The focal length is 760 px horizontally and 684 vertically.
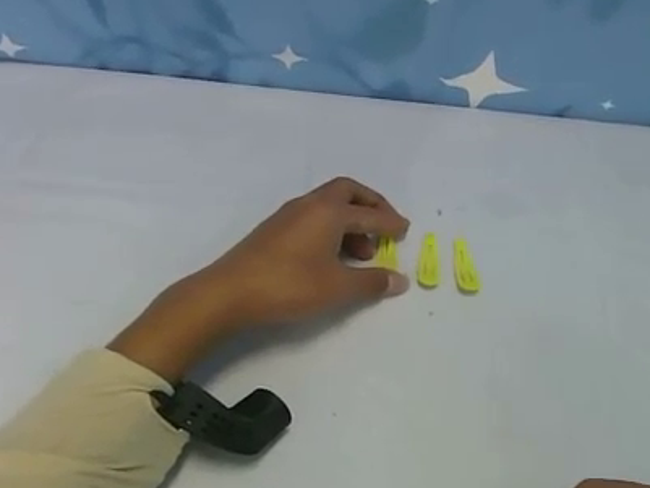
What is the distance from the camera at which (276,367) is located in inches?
16.76

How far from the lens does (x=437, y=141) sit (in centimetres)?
56.3

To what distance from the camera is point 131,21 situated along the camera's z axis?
0.550m

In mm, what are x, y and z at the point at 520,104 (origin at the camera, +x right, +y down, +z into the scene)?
(147, -117, 573)

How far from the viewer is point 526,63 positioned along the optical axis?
537mm

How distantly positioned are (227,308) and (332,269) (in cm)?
7.0

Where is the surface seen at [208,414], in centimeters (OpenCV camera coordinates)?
(-5.7, 9.3, 37.2)

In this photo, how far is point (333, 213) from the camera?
0.430 meters

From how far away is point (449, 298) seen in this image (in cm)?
46.5

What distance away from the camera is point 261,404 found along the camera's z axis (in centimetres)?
39.1

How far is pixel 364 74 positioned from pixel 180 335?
0.935 feet

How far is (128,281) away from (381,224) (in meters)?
0.157

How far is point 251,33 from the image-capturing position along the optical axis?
0.541 meters

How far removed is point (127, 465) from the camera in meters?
0.345

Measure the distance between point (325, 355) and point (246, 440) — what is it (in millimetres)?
78

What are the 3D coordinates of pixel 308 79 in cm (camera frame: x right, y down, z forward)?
(-1.2, -13.6, 57.2)
